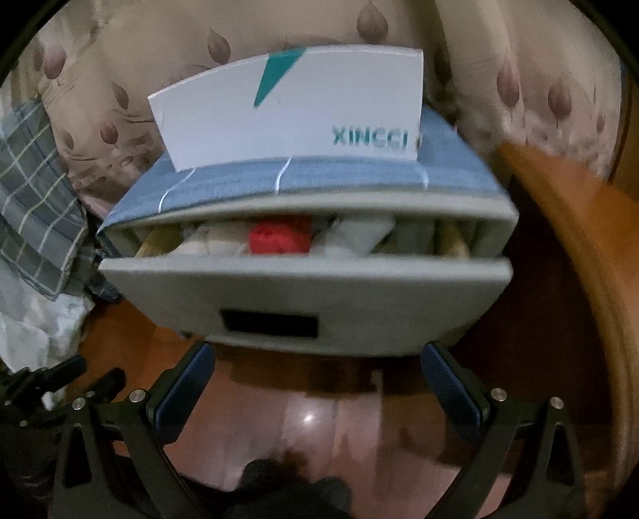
closer to camera (the spot at (237, 281) vs the spot at (461, 102)) = The spot at (237, 281).
farther item, the spot at (187, 210) vs the spot at (374, 224) = The spot at (374, 224).
the spot at (344, 379) observed depth = 50.3 centimetres.
the spot at (187, 210) → the spot at (287, 179) length = 9.5 centimetres.
the spot at (374, 224) to the spot at (433, 244) dist = 7.7 centimetres.
